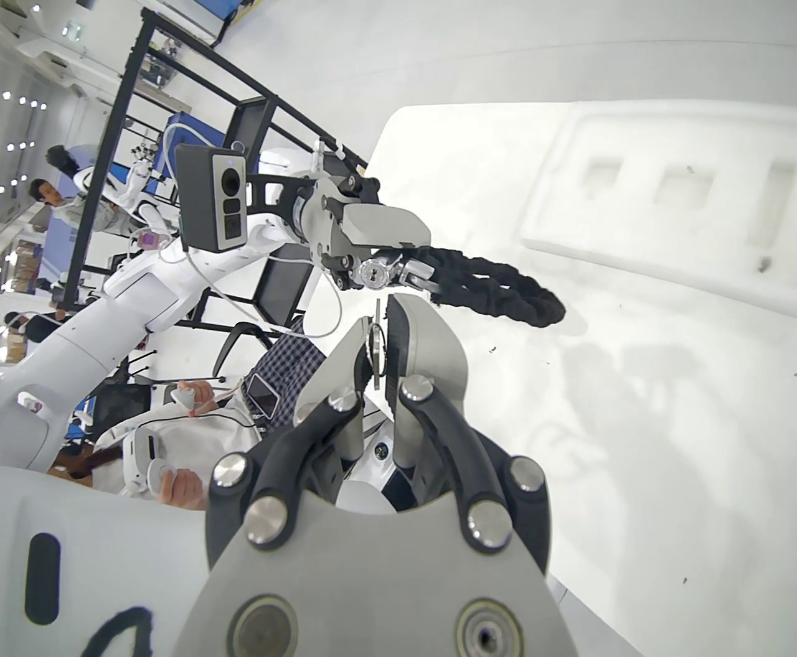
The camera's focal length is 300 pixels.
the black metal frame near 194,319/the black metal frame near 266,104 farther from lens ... the black metal frame near 194,319
